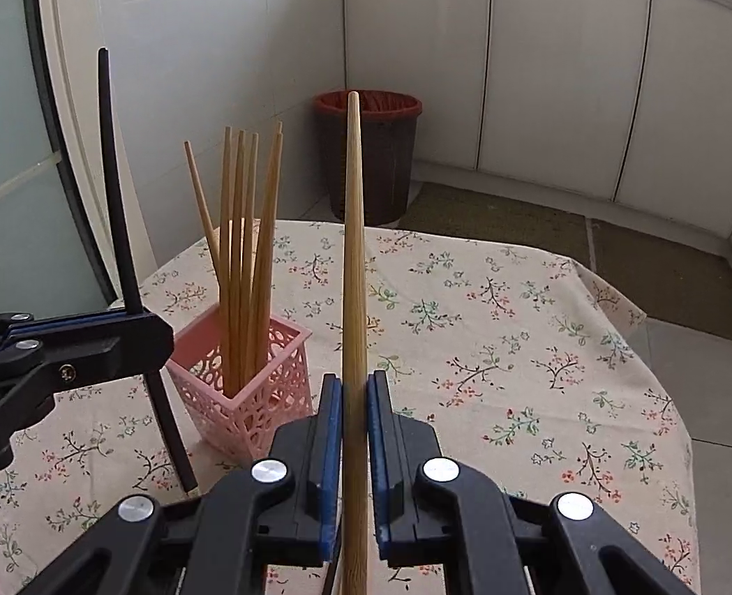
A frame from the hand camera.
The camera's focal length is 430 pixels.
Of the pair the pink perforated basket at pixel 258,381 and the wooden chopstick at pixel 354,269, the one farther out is the pink perforated basket.
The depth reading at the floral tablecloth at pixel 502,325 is 42 cm.
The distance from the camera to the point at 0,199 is 29 cm.
